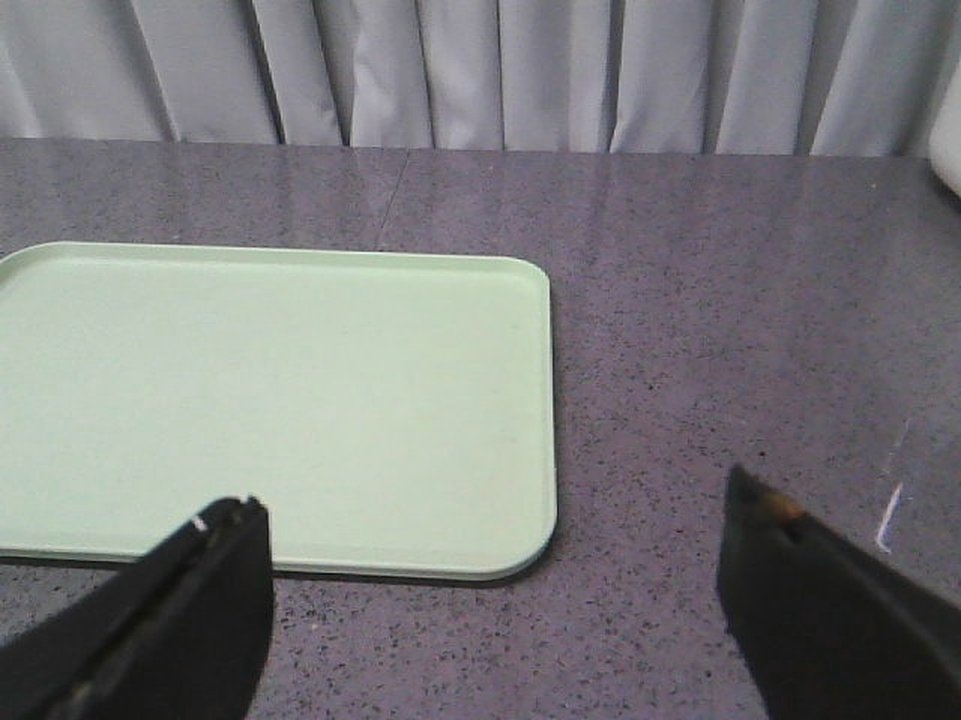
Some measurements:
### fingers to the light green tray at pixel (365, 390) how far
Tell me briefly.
approx 30.6cm

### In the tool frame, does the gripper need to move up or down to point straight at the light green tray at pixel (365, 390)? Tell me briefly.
Go down.

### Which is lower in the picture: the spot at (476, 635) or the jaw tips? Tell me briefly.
The spot at (476, 635) is lower in the picture.

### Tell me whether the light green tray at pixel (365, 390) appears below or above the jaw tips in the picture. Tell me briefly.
In the picture, the light green tray at pixel (365, 390) is above the jaw tips.

